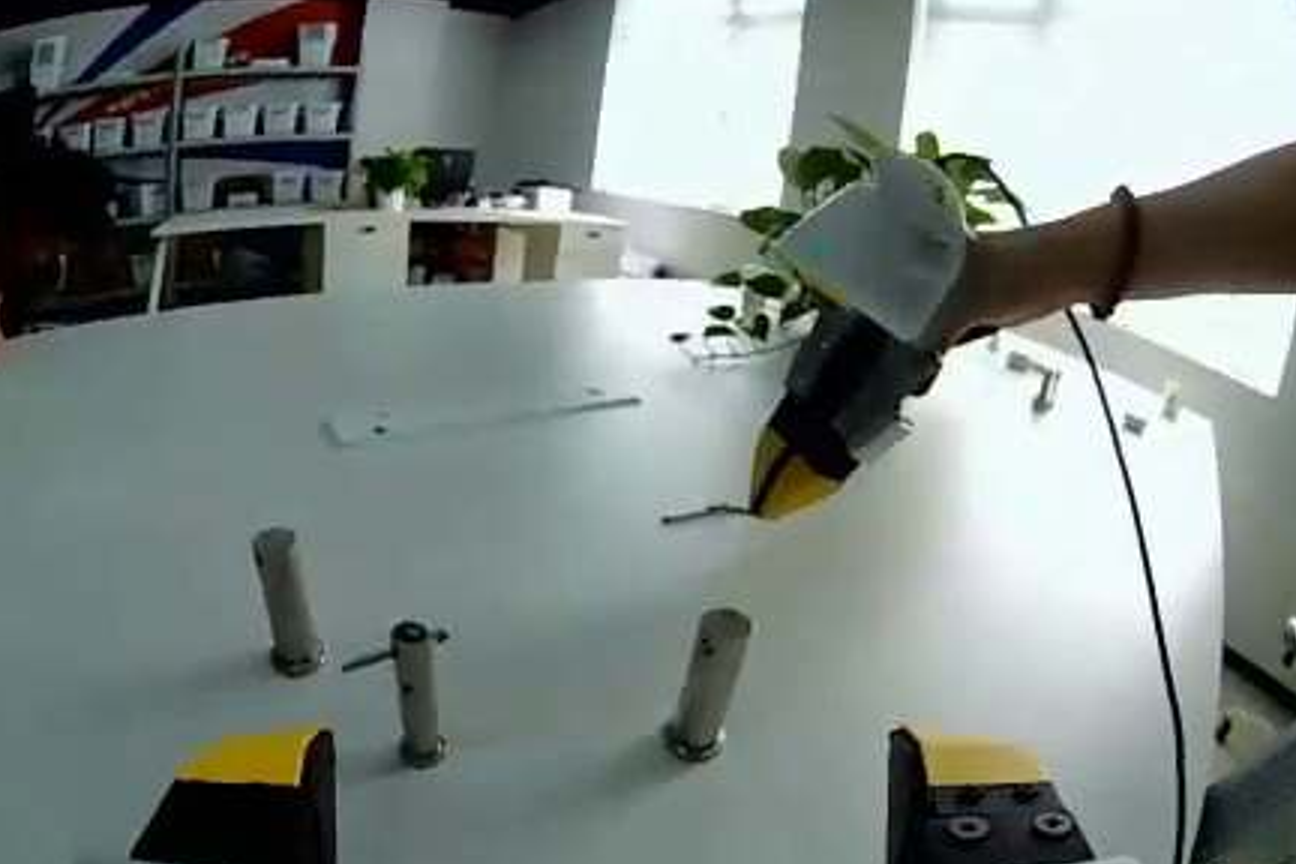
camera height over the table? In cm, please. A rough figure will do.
20

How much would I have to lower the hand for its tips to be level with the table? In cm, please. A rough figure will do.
10

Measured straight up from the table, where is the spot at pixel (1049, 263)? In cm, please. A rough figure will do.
21

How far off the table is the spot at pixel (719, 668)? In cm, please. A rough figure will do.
5

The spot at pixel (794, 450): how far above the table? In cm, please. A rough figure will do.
8

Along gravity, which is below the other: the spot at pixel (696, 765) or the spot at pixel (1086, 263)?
spot at pixel (696, 765)

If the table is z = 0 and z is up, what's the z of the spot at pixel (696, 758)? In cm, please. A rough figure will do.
0

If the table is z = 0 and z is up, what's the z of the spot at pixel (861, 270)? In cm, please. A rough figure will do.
18

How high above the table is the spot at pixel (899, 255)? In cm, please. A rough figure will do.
19

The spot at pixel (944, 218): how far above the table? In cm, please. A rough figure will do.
21

